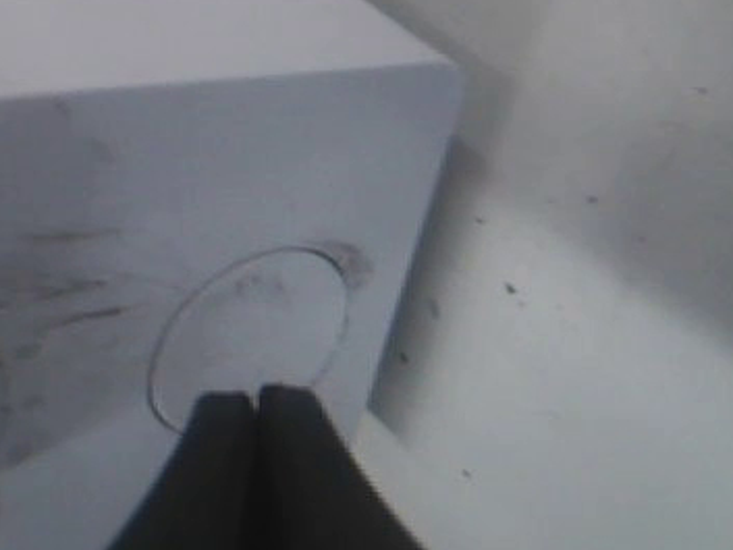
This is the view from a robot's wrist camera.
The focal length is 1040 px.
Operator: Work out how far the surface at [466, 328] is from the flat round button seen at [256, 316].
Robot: 5.0 centimeters
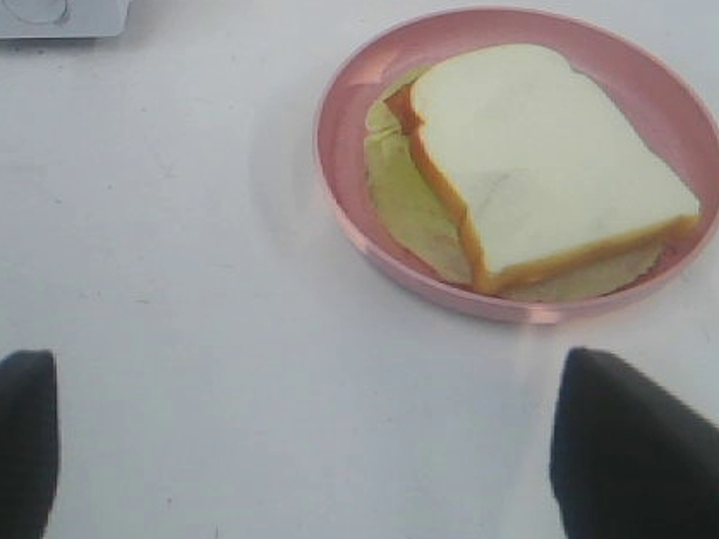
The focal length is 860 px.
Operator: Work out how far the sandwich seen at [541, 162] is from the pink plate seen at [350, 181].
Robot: 9.8 centimeters
